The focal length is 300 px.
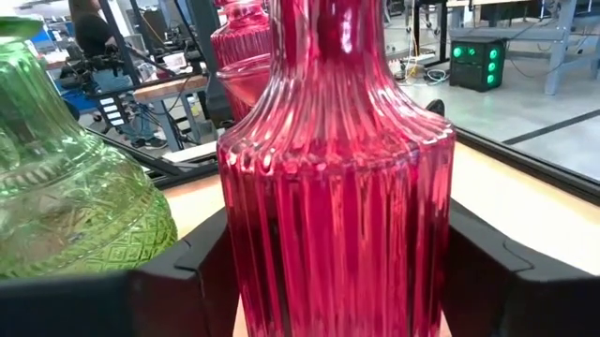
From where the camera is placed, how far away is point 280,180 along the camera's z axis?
0.064 metres

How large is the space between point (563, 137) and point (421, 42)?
289.0cm

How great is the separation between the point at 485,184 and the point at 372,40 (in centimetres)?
45.0

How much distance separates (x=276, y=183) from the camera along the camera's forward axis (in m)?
0.064

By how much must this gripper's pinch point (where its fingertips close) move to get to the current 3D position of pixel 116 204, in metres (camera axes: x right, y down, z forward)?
(-0.081, -0.004, 0.008)

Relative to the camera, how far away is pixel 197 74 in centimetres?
180.2

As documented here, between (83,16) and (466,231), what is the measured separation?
9.823 ft

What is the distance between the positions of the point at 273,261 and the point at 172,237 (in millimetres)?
91

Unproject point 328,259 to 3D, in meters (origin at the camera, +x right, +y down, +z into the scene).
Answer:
(0.007, 0.021, 0.067)

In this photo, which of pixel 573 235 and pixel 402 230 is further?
pixel 573 235

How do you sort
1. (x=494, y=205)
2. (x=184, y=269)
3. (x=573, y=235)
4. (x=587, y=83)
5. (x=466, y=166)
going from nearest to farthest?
(x=184, y=269) → (x=573, y=235) → (x=494, y=205) → (x=466, y=166) → (x=587, y=83)

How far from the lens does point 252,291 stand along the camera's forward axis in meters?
0.078

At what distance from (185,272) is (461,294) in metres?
0.062

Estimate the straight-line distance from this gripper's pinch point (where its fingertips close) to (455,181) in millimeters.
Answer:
416

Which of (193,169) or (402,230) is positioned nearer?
(402,230)

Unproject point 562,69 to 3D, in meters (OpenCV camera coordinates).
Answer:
(2.302, -0.844, 2.622)

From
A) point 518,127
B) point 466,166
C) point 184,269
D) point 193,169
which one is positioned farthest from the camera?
point 518,127

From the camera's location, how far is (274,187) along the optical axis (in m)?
0.065

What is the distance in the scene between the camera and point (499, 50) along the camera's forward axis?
9.418 feet

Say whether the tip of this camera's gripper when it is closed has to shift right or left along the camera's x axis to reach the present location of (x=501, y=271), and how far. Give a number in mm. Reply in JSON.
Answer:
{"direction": "right", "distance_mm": 31}

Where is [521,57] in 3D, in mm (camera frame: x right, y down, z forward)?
(2186, -1070, 2949)

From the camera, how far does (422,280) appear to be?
7.6 centimetres

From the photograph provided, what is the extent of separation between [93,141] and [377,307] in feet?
0.397

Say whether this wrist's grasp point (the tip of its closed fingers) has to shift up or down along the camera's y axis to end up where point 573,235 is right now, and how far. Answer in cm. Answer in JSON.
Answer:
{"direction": "down", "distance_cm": 5.8}

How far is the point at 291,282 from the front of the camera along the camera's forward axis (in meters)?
0.070

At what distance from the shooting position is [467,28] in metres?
3.234

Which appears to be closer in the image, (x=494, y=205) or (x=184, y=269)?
(x=184, y=269)
